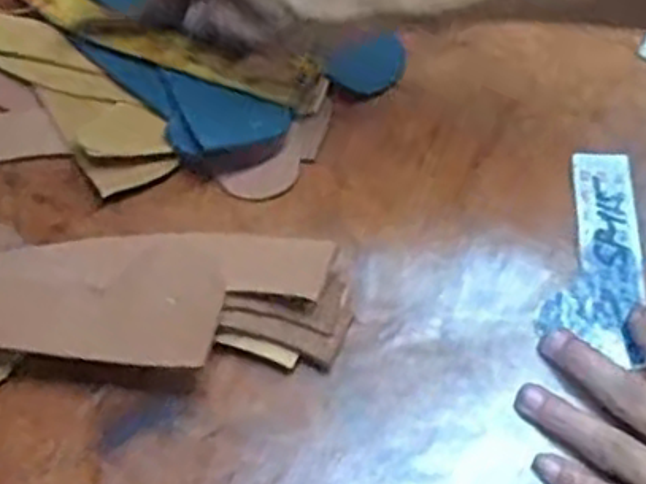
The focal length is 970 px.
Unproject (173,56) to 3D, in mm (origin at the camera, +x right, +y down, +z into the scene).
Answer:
(-87, -108, 557)

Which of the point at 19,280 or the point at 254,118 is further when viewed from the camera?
the point at 254,118

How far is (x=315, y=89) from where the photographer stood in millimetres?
550

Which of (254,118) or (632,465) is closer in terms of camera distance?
(632,465)

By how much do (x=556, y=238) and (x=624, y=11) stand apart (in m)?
0.140

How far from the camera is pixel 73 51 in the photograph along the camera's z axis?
565 mm

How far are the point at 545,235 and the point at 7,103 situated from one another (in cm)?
31.3

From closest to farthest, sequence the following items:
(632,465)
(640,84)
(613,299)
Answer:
1. (632,465)
2. (613,299)
3. (640,84)

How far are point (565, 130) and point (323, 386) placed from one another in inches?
7.83

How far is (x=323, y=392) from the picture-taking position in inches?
18.64

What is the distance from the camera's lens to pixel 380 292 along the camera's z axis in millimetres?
495

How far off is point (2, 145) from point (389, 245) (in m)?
0.228

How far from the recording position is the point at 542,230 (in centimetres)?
51.0

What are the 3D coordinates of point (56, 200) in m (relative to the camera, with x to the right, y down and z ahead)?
(-0.147, -0.023, 0.528)

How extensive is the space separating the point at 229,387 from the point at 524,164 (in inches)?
7.93

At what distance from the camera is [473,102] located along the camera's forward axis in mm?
555

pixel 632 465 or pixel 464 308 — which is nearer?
pixel 632 465

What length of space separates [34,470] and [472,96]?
31.0cm

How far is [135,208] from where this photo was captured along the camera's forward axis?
0.524 meters

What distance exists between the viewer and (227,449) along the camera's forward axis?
0.459 metres

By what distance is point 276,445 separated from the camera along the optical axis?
46.0 centimetres

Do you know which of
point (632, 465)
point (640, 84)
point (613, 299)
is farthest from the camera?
point (640, 84)

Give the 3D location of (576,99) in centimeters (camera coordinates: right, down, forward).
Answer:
(14.2, -8.0, 54.9)
